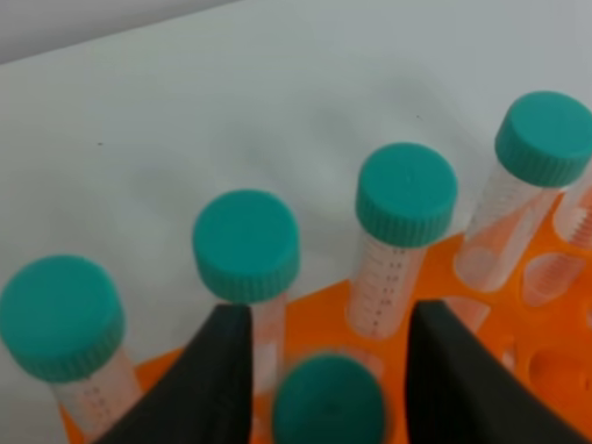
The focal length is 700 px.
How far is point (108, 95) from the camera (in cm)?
30.6
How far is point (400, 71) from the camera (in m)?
0.327
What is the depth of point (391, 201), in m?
0.140
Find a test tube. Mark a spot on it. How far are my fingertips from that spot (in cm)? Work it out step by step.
Where the fingertips would meet: pixel (333, 352), depth ≈ 12.4 cm
Test tube: pixel (329, 406), depth ≈ 10.6 cm
Ahead = object depth - fingertip depth = 10.6 - 12.4 = -1.8 cm
Right of the fingertips ≈ -0.1 cm
Down from the fingertips ≈ 0.4 cm
Distance = √(ahead² + right² + down²) = √((-1.8)² + (-0.1)² + 0.4²) = 1.8 cm
